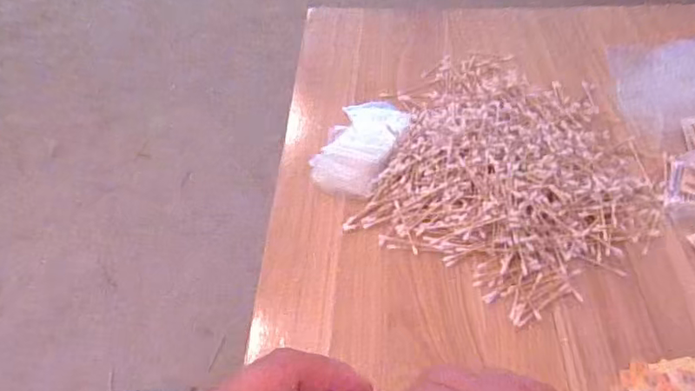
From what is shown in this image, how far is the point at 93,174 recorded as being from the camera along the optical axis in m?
1.463

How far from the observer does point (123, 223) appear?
135.1 centimetres

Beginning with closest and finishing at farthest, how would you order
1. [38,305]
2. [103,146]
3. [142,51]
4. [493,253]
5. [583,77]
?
[493,253]
[583,77]
[38,305]
[103,146]
[142,51]

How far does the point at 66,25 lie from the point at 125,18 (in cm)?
19.8

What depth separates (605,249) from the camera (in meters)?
0.606

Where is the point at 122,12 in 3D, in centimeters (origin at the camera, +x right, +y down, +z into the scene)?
(-81.8, -66.6, 209.9)

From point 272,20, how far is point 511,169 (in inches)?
63.87

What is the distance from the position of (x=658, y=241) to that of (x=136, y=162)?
125.7 cm

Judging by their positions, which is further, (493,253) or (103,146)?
(103,146)

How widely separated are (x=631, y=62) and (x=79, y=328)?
3.628 ft

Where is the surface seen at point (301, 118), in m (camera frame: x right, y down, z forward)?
(-0.061, -0.102, 0.767)

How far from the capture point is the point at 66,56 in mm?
1888

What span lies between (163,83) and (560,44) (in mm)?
1302

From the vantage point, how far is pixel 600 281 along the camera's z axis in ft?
1.921

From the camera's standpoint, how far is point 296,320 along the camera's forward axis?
56.7 centimetres

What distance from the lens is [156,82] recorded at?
5.985 ft

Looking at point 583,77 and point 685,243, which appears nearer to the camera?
point 685,243

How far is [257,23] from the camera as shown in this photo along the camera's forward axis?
2.076 meters

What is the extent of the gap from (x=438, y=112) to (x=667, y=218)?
292 millimetres

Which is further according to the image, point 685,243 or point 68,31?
point 68,31

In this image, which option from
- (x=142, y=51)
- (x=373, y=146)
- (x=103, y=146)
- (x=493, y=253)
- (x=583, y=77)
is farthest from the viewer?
(x=142, y=51)

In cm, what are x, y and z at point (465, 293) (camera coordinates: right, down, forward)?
(11.9, 9.9, 58.2)

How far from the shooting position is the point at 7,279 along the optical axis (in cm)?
125.0
